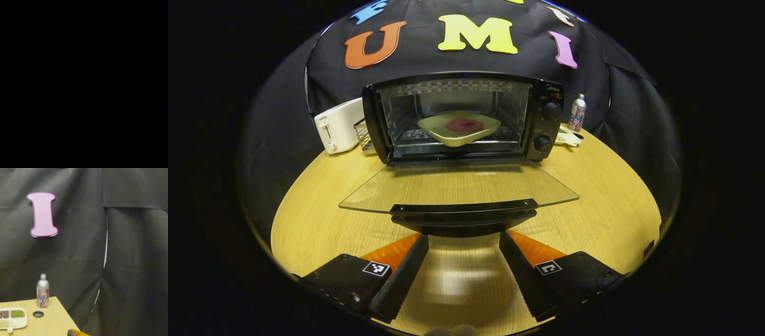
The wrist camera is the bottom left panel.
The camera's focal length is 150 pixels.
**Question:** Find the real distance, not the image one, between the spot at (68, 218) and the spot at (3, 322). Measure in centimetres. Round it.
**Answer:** Roughly 72 centimetres

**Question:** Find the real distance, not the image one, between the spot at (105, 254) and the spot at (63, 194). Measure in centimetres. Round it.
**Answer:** Roughly 51 centimetres

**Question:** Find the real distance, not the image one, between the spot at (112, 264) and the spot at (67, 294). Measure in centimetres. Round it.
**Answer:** Roughly 37 centimetres

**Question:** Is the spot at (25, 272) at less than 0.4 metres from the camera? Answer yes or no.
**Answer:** No

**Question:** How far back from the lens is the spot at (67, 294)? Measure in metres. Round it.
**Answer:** Roughly 0.91 metres

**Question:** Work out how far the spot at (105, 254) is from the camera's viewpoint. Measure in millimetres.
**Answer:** Roughly 998 millimetres

